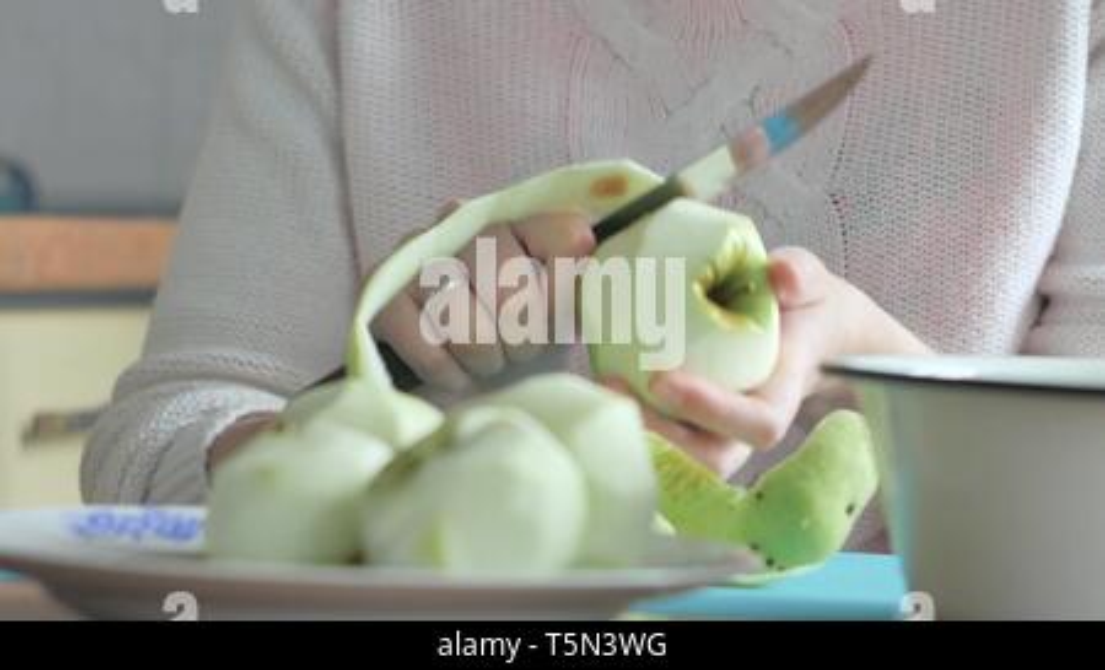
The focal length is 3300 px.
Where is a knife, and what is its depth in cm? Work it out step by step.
Position in the image: (701, 175)
Edges: (313, 386), (868, 67)
Size in pixels = √((868 − 313)² + (386 − 67)²) = 640 px
Physical size ≈ 22.6 cm
Depth = focal length × physical size ÷ size in pixels = 3300 × 22.6 ÷ 640 = 116.5 cm
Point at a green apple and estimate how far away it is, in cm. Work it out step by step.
Position in the image: (480, 499)
Edges: (364, 514), (585, 487)
Size in pixels = √((585 − 364)² + (514 − 487)²) = 223 px
Physical size ≈ 6.3 cm
Depth = focal length × physical size ÷ size in pixels = 3300 × 6.3 ÷ 223 = 93.2 cm
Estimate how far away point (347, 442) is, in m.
0.966
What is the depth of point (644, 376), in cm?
121.6
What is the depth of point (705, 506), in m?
1.198
